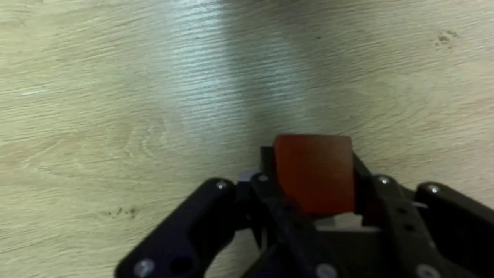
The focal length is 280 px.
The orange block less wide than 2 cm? no
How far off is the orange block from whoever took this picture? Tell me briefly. The depth of the orange block is 13.9 cm.
